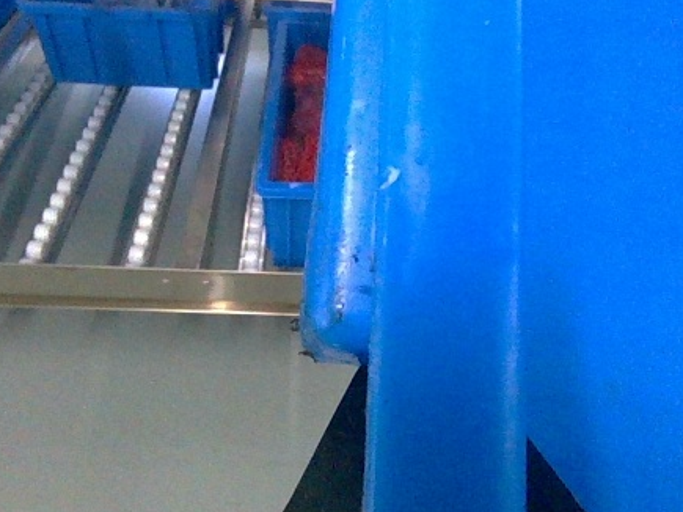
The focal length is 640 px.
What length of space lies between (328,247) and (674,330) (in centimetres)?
19.7

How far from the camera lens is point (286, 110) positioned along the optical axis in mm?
1035

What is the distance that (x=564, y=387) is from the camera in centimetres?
21.2

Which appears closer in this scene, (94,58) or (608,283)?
(608,283)

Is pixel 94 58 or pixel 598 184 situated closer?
pixel 598 184

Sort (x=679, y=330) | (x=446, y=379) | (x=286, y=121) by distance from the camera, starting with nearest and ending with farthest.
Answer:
(x=446, y=379) < (x=679, y=330) < (x=286, y=121)

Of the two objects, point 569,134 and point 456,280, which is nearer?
point 456,280

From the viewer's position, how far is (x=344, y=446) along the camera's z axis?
8.1 centimetres

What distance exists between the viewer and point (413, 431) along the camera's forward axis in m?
0.063

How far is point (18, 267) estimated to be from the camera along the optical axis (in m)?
0.954

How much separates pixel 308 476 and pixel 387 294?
27mm

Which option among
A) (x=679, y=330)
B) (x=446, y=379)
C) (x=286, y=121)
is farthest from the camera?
(x=286, y=121)

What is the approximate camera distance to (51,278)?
955mm

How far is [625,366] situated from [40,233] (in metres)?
0.996

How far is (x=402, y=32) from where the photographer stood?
7.0cm

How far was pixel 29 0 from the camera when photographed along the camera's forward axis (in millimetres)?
1155

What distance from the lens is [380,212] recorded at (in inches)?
2.64

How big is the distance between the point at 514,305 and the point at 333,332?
0.063ft

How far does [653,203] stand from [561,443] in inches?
3.77

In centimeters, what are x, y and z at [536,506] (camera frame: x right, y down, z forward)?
(2.3, 3.0, 7.5)

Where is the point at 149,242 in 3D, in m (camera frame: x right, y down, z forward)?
(-0.302, -0.021, 1.011)

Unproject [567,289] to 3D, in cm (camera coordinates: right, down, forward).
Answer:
(8.0, 1.2, 22.2)
